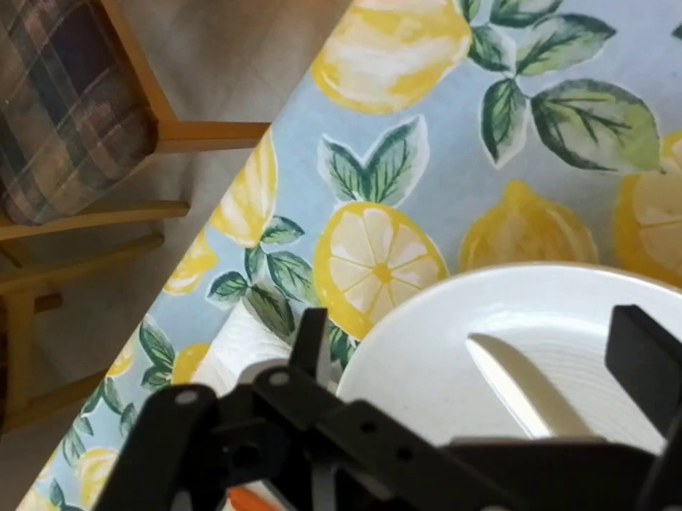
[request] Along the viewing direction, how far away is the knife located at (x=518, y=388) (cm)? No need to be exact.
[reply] 22 cm
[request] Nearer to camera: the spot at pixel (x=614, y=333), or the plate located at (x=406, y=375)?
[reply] the spot at pixel (x=614, y=333)
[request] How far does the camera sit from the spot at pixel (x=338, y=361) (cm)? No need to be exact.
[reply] 29 cm
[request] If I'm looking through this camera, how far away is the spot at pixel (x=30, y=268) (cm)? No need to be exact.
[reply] 137 cm
